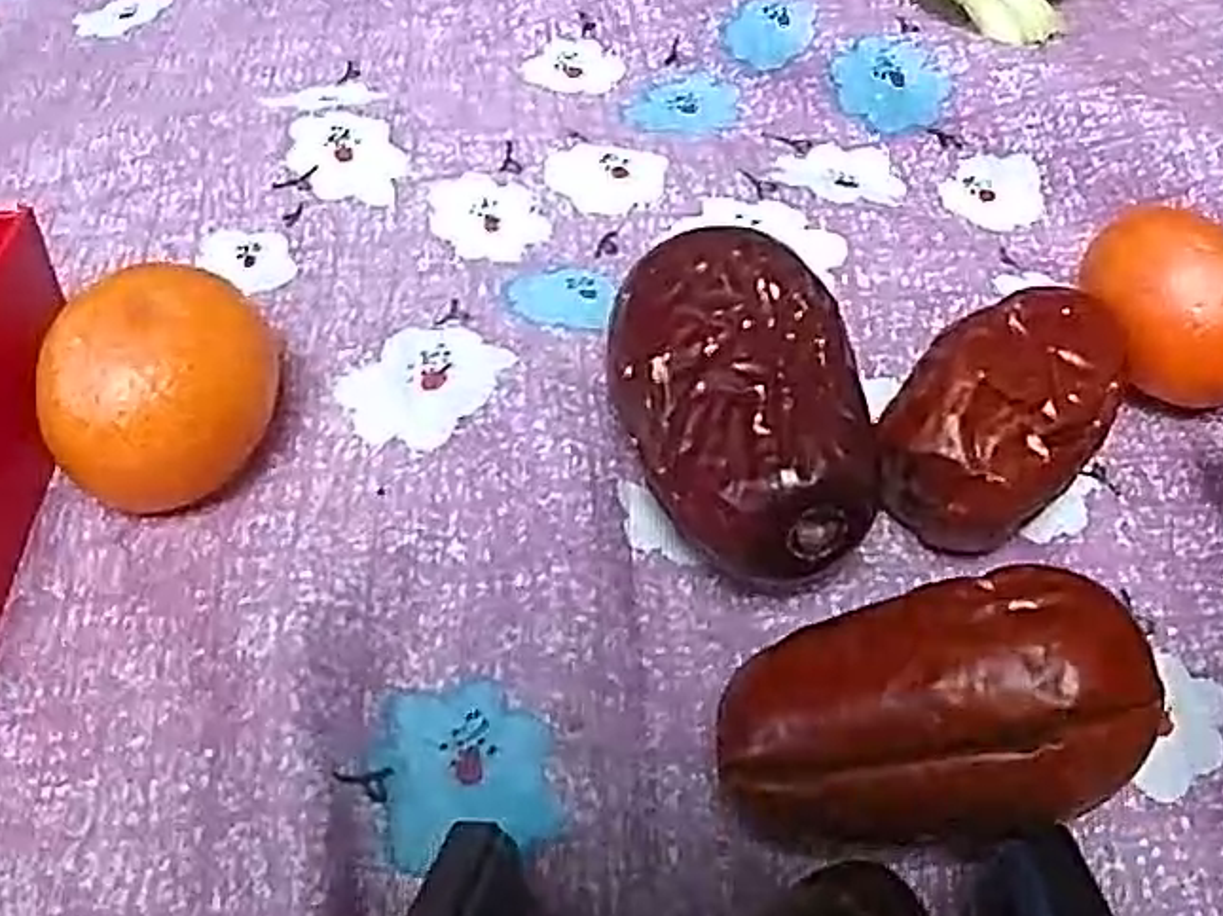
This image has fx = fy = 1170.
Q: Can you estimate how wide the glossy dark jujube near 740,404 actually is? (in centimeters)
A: Close to 3.0 cm.
